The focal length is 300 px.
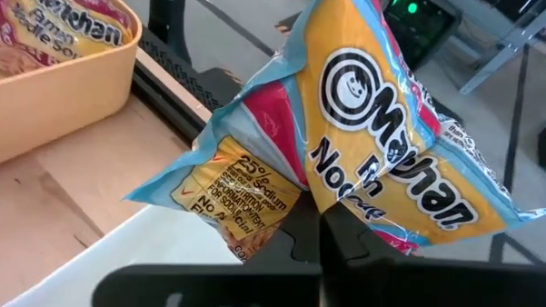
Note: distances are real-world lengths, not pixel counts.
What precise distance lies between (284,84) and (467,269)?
75 millimetres

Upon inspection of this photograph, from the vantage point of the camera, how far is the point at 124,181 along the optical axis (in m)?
0.23

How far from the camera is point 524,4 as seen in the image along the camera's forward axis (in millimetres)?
1901

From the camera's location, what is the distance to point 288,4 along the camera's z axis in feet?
7.72

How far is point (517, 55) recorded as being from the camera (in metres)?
3.38

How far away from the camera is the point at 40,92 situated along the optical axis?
0.19 m

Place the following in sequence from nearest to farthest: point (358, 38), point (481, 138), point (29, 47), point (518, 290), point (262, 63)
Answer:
point (518, 290), point (358, 38), point (29, 47), point (262, 63), point (481, 138)

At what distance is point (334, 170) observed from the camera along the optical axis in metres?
0.09

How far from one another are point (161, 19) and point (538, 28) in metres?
2.38

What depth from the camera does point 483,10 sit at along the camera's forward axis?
1995 millimetres

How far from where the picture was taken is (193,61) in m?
1.60

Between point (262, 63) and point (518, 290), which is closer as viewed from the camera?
point (518, 290)

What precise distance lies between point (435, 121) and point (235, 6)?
225.2 centimetres

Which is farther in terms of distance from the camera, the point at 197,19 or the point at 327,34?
the point at 197,19

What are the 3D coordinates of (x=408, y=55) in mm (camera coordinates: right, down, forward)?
(1073, -774, 2277)

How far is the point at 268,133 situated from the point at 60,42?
0.20 m

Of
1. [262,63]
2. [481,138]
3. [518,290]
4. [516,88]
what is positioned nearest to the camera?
[518,290]

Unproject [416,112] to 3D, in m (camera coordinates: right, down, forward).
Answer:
(0.051, -0.015, 0.101)

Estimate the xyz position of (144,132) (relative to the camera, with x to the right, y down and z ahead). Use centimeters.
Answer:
(-11.4, -1.9, 26.4)

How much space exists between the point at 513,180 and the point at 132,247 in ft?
7.75

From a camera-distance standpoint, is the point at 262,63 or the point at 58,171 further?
the point at 262,63

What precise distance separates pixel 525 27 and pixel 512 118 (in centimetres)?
78.1

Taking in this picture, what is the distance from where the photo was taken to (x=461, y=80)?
8.197ft
